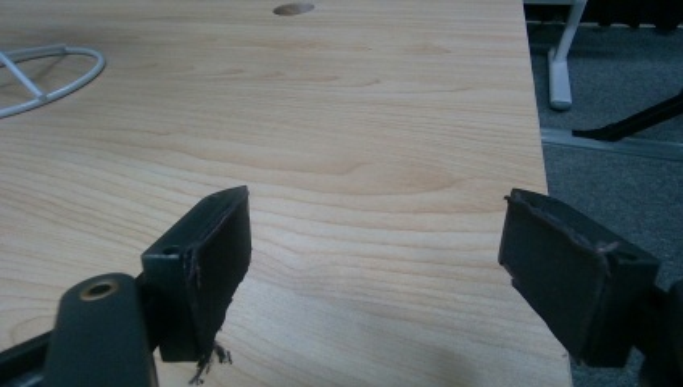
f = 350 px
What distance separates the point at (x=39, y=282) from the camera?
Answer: 15 cm.
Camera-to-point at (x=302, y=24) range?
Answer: I'd estimate 37 cm.
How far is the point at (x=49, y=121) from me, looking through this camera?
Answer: Maybe 26 cm.
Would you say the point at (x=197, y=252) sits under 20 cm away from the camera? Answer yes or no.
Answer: yes
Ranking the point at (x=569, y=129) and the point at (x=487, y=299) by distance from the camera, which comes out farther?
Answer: The more distant is the point at (x=569, y=129).
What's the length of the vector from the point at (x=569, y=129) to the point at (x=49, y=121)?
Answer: I'd say 135 cm.
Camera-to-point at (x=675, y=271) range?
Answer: 77 cm, roughly.
